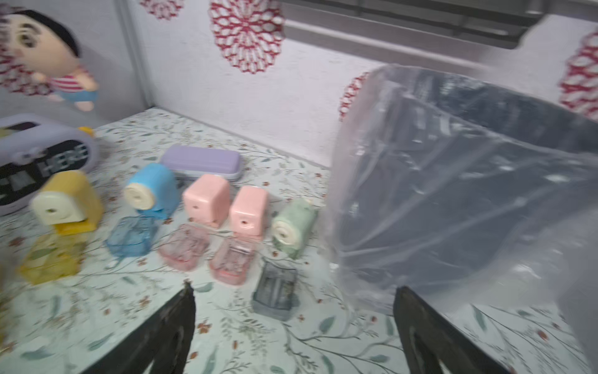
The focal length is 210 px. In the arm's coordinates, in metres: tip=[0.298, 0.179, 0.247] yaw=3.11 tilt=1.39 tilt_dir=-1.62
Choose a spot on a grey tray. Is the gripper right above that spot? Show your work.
Grey tray: at (274, 290)
Going straight down, the gripper lands: below the image
Offset right in the image ≈ -0.013 m
Offset up in the image ≈ 0.124 m
Image right, in the arm's axes = (cos(yaw), sin(yaw)) = (cos(3.11), sin(3.11)) = (-1.000, 0.032)
Image up, in the arm's axes = (-sin(yaw), cos(yaw)) = (-0.032, -1.000)
Move = offset right × image right + offset up × image up = -0.013 × (-1.000, 0.032) + 0.124 × (-0.032, -1.000) = (0.009, -0.124) m
Goal = tip + move = (0.298, 0.179) + (0.009, -0.124) = (0.307, 0.055) m
Distance to move = √(0.009² + (-0.124)²) = 0.124 m
Lined up (within 0.02 m)? 0.124 ≥ 0.02, so no
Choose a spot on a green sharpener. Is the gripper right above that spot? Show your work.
Green sharpener: at (293, 227)
Going straight down, the gripper lands: below the image
Offset right in the image ≈ 0.008 m
Offset up in the image ≈ 0.172 m
Image right, in the arm's axes = (cos(yaw), sin(yaw)) = (cos(3.11), sin(3.11)) = (-1.000, 0.032)
Image up, in the arm's axes = (-sin(yaw), cos(yaw)) = (-0.032, -1.000)
Move = offset right × image right + offset up × image up = 0.008 × (-1.000, 0.032) + 0.172 × (-0.032, -1.000) = (-0.014, -0.172) m
Goal = tip + move = (0.298, 0.179) + (-0.014, -0.172) = (0.284, 0.007) m
Distance to move = √((-0.014)² + (-0.172)²) = 0.173 m
Lined up (within 0.02 m)? 0.173 ≥ 0.02, so no
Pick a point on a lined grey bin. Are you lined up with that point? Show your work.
Lined grey bin: at (469, 194)
Going straight down, the gripper lands: below the image
Offset right in the image ≈ 0.139 m
Offset up in the image ≈ 0.084 m
Image right, in the arm's axes = (cos(yaw), sin(yaw)) = (cos(3.11), sin(3.11)) = (-1.000, 0.032)
Image up, in the arm's axes = (-sin(yaw), cos(yaw)) = (-0.032, -1.000)
Move = offset right × image right + offset up × image up = 0.139 × (-1.000, 0.032) + 0.084 × (-0.032, -1.000) = (-0.142, -0.080) m
Goal = tip + move = (0.298, 0.179) + (-0.142, -0.080) = (0.156, 0.099) m
Distance to move = √((-0.142)² + (-0.080)²) = 0.163 m
Lined up (within 0.02 m)? 0.163 ≥ 0.02, so no
